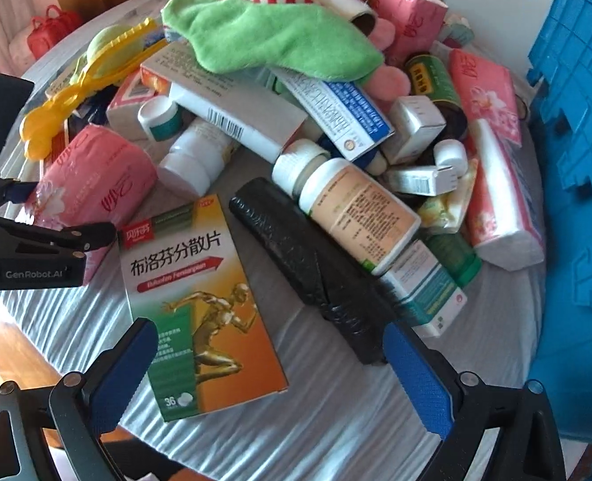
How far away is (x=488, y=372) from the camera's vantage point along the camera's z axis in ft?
0.54

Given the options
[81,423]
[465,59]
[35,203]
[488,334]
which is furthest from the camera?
[465,59]

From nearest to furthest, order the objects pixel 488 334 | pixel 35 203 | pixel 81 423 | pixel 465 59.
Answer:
pixel 81 423
pixel 35 203
pixel 488 334
pixel 465 59

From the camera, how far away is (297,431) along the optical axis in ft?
0.48

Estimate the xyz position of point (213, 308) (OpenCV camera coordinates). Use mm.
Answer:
(-47, 40, 151)

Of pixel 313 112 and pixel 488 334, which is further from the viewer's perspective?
pixel 488 334

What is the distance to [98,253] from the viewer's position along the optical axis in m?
0.15

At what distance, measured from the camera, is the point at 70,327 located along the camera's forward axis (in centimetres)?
14.7

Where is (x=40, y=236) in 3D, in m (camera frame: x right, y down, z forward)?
(-0.147, -0.002, 0.106)

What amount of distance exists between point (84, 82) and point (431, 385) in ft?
1.08

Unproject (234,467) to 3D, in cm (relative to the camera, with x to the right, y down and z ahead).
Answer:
(-3.6, 14.9, 13.1)

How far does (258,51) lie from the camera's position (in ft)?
0.42

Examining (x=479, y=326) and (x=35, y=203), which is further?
(x=479, y=326)

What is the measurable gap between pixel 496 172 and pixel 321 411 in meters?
0.20

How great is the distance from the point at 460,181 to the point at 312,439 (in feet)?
0.64

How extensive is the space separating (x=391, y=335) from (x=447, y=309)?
0.07 metres

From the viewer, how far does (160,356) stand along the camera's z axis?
13.6 cm

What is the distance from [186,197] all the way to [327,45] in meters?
0.14

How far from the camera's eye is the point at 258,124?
0.16 meters

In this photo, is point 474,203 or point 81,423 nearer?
point 81,423

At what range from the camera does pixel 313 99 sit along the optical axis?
153mm

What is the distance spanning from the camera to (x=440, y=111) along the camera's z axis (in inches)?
6.47

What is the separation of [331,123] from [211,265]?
11.3 centimetres
